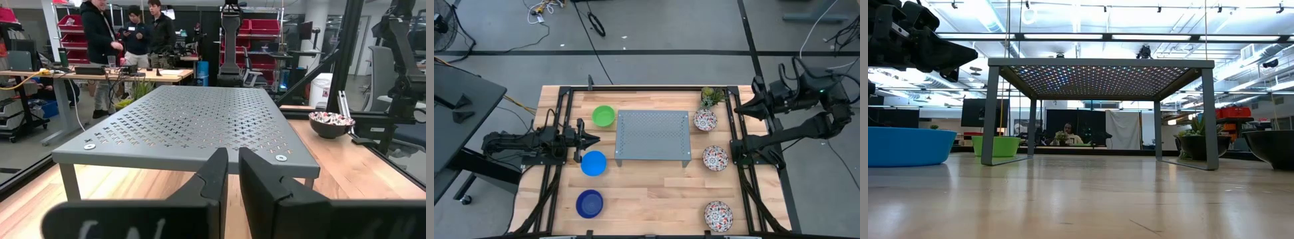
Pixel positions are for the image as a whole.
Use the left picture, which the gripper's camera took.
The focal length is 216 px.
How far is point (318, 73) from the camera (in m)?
0.71
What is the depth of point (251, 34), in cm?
456.8
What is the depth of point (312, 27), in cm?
410.1
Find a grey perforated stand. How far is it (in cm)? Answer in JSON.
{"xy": [193, 126], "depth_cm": 24.8}
